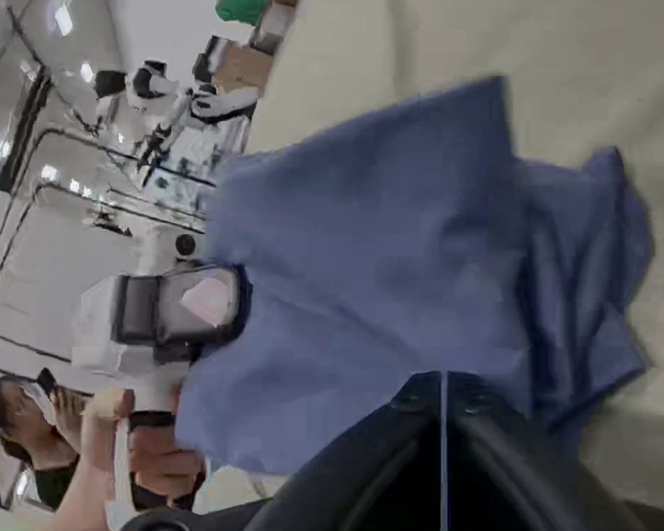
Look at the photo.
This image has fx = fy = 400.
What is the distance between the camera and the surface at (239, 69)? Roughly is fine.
670 centimeters
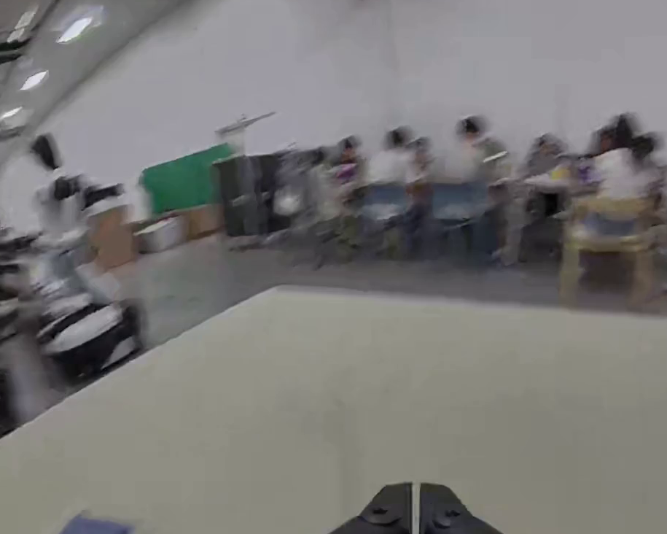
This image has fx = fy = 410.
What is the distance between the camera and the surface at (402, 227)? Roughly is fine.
385 centimeters
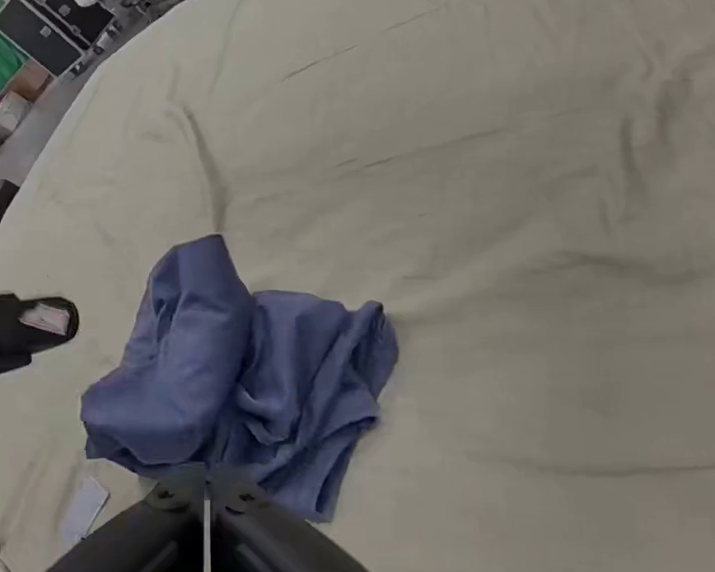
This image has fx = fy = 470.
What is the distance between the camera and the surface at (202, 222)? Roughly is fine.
51 centimeters
